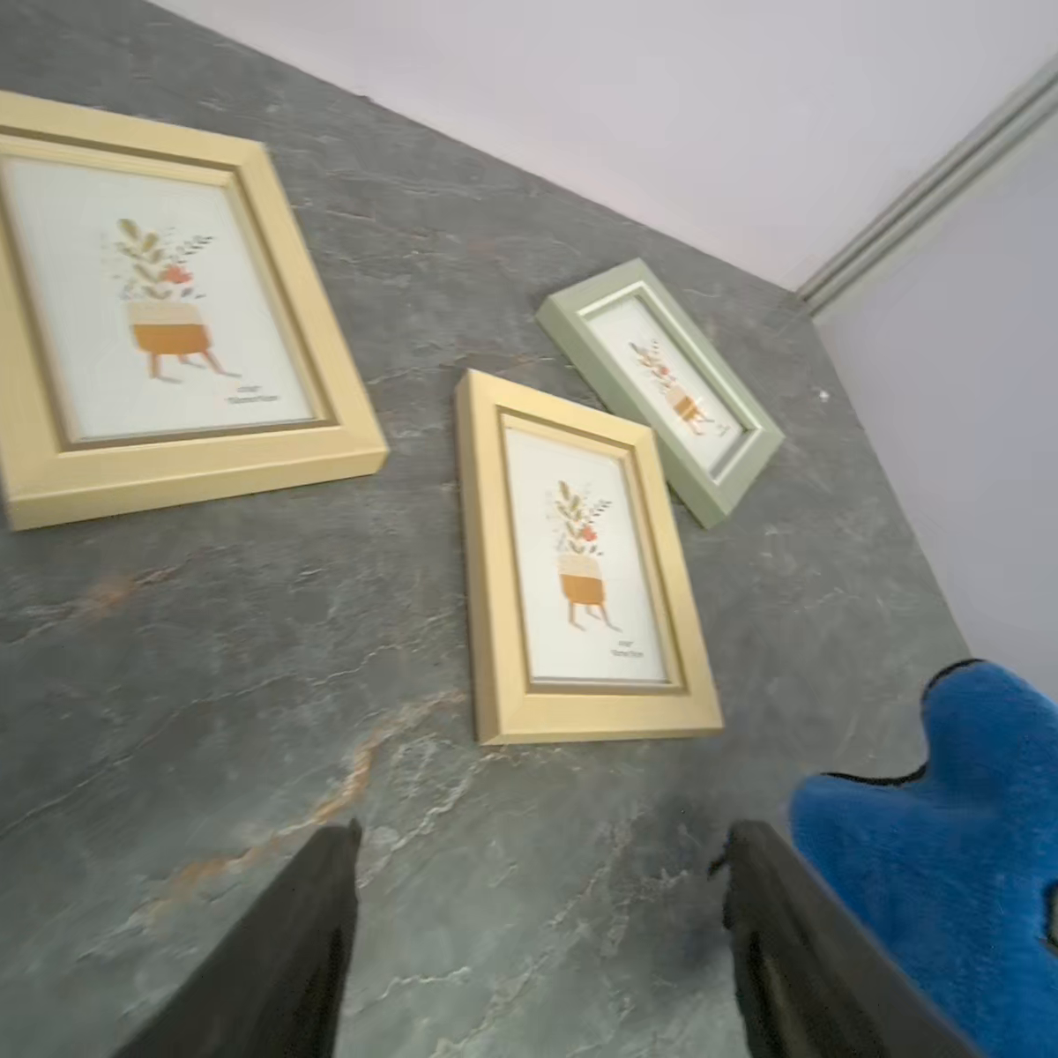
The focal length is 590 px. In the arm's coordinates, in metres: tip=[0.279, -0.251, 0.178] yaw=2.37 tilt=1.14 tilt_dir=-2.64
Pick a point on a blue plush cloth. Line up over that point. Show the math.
Blue plush cloth: pixel (943, 853)
Where the gripper would land: (285, 902)
Offset right in the image ≈ 0.161 m
Offset up in the image ≈ 0.010 m
Image right, in the arm's axes = (cos(yaw), sin(yaw)) = (cos(2.37), sin(2.37)) = (-0.717, 0.697)
Image up, in the arm's axes = (-sin(yaw), cos(yaw)) = (-0.697, -0.717)
Move = offset right · image right + offset up · image up = 0.161 · (-0.717, 0.697) + 0.010 · (-0.697, -0.717) = (-0.122, 0.105) m
New position = tip + move = (0.279, -0.251) + (-0.122, 0.105) = (0.157, -0.146) m
Distance to move = √((-0.122)² + 0.105²) = 0.161 m
Lined up before moving (within 0.02 m)? 0.161 ≥ 0.02, so no
